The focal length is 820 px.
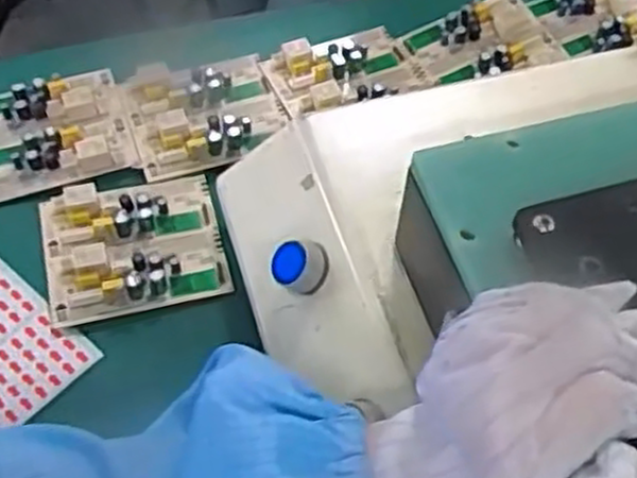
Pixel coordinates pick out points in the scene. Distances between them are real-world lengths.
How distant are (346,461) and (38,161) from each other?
0.330 m

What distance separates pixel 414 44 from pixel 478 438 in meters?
0.415

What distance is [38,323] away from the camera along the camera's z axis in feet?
1.644

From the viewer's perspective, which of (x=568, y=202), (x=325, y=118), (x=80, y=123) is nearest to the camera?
(x=568, y=202)

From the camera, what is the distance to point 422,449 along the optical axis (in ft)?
1.088

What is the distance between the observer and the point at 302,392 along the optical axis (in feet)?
1.175

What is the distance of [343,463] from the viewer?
0.339 metres

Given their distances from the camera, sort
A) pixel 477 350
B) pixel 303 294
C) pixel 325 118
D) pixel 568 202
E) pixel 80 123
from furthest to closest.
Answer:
pixel 80 123 → pixel 325 118 → pixel 303 294 → pixel 568 202 → pixel 477 350

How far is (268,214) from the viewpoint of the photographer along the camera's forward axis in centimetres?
48.8

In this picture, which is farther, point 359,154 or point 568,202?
point 359,154

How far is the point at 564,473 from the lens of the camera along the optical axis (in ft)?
0.918

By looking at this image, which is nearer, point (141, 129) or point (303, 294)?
point (303, 294)

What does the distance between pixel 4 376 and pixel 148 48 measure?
267 millimetres

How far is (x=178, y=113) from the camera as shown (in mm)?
571

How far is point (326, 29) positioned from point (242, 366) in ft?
1.171

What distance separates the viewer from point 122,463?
331mm

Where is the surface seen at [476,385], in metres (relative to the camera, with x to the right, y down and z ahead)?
(0.057, 0.053, 0.294)

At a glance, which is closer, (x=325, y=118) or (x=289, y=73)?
(x=325, y=118)

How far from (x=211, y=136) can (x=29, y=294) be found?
0.158 m

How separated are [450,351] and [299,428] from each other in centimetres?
7.1

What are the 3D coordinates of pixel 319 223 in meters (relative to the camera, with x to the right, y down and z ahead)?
(0.000, -0.009, 0.467)

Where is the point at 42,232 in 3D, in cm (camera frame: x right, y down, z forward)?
(-17.8, -0.4, 53.6)

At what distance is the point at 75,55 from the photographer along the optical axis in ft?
2.036
